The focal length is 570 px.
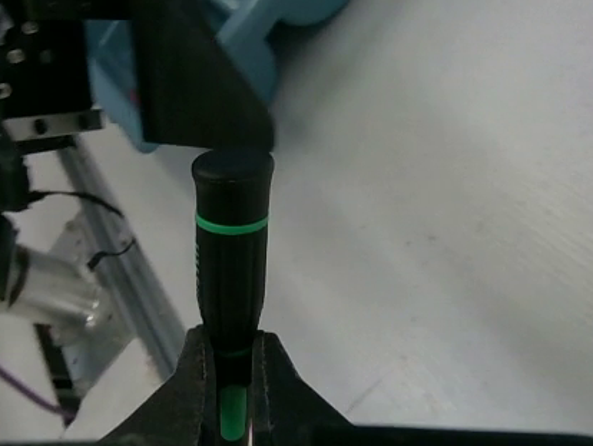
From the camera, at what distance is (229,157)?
0.397 feet

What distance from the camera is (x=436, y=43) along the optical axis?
40.9 cm

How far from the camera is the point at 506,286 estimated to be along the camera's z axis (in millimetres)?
319

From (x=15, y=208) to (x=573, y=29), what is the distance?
1.112ft

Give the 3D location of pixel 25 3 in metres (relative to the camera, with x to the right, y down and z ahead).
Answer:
(-0.101, -0.082, 0.205)

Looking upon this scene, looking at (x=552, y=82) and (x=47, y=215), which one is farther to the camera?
(x=47, y=215)

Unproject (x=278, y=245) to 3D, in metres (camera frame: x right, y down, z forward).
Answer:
(-0.014, 0.018, 0.429)

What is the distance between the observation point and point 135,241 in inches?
21.32

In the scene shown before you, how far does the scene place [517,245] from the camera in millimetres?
324

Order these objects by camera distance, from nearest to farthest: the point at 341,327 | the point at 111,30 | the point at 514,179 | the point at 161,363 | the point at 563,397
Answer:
the point at 563,397 < the point at 514,179 < the point at 341,327 < the point at 161,363 < the point at 111,30

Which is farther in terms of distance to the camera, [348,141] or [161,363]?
[161,363]

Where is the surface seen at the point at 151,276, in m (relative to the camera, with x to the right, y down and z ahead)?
(-0.134, 0.049, 0.508)

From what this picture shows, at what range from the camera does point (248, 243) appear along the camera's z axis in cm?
12.2

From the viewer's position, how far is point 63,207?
631 millimetres

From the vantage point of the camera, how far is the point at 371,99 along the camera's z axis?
16.75 inches

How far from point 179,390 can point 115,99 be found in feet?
1.35

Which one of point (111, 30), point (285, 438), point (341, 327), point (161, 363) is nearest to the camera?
point (285, 438)

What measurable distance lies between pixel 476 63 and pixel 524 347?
0.613ft

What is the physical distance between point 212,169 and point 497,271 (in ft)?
0.82

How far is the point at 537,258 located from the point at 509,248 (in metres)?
0.02

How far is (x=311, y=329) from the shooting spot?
38.4cm

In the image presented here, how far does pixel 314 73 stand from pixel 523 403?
29.7 centimetres

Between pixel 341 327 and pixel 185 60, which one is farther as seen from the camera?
pixel 341 327
